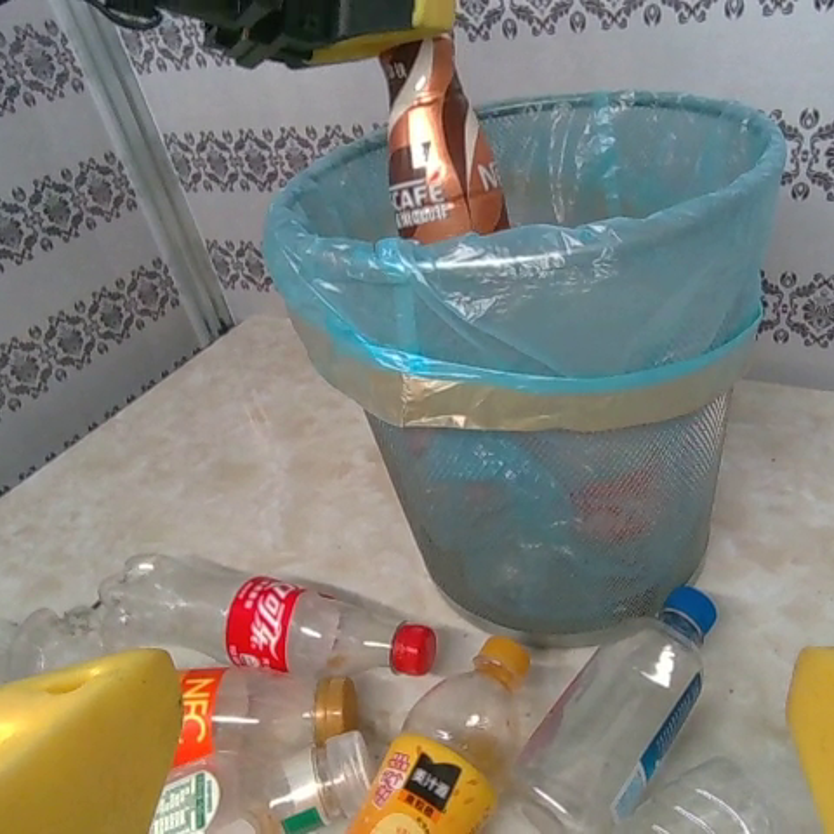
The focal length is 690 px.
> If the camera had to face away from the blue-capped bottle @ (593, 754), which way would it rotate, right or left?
Left
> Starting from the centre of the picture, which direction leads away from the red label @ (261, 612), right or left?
Right
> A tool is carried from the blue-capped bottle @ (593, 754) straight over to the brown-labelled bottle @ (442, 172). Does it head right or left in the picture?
Left
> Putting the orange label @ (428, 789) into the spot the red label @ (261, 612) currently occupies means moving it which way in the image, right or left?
Left
